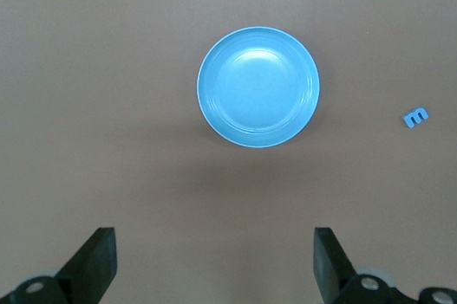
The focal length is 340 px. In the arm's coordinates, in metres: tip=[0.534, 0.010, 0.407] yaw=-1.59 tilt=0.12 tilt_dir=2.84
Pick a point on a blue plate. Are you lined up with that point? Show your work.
Blue plate: pixel (257, 78)
Where the gripper would land: (238, 95)
Offset right in the picture ≈ 0.032 m
Offset up in the picture ≈ 0.029 m
Picture right, in the arm's axes = (cos(yaw), sin(yaw)) = (cos(-1.59), sin(-1.59)) = (-0.019, -1.000)
Picture up, in the arm's axes = (-sin(yaw), cos(yaw)) = (1.000, -0.019)
Move = offset right × picture right + offset up × picture up = 0.032 × (-0.019, -1.000) + 0.029 × (1.000, -0.019) = (0.028, -0.033) m
Target = tip + move = (0.534, 0.010) + (0.028, -0.033) = (0.562, -0.023) m
Distance to move = √(0.028² + (-0.033)²) = 0.043 m
Lined up (within 0.02 m)? 0.043 ≥ 0.02, so no
